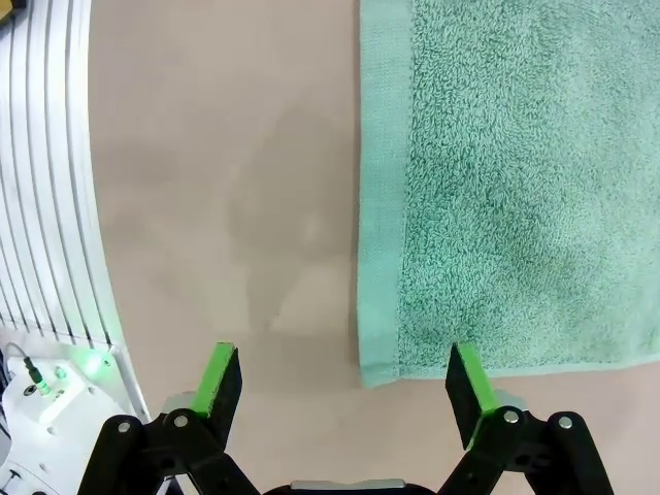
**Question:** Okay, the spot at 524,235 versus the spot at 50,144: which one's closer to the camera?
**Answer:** The spot at 524,235 is nearer.

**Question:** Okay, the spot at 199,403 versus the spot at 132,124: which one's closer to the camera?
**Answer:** The spot at 199,403 is nearer.

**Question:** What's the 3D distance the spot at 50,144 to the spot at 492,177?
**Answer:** Straight line: 36.2 cm.

